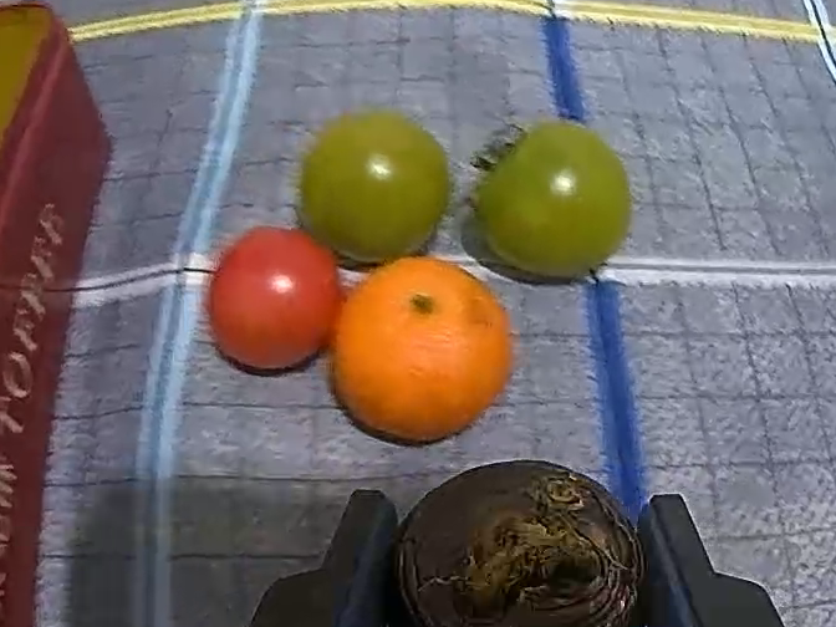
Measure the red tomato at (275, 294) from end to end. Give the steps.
True size: about 3.1 cm
Opposite edges: (275, 228), (275, 373)
Apparent size = 373 - 228 = 145 px
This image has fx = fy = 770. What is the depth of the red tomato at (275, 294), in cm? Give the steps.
Depth = focal length * true size / apparent size = 770 * 3.1 / 145 = 16.5 cm
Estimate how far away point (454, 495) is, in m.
0.11
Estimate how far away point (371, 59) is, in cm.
22.8
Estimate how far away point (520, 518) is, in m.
0.10
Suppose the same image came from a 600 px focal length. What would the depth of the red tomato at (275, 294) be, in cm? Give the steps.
Depth = focal length * true size / apparent size = 600 * 3.1 / 145 = 12.8 cm
